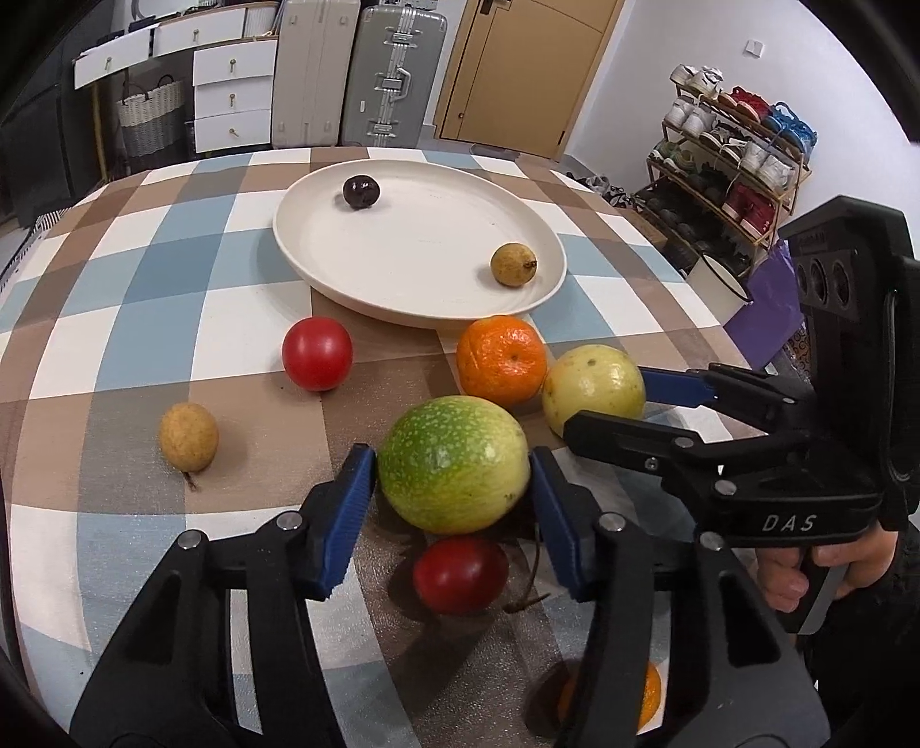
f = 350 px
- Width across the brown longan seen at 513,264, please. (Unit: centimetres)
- It measures about 3.0 cm.
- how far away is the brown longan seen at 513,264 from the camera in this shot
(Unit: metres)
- I'd estimate 0.209 m.
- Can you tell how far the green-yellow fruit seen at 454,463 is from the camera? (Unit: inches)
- Looks like 3.8 in.
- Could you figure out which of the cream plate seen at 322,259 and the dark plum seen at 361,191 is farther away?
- My answer is the dark plum.
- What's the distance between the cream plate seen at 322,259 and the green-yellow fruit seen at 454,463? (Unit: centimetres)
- approx 16.0 cm
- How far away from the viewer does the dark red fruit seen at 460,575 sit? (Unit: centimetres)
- 9.2 cm, roughly.
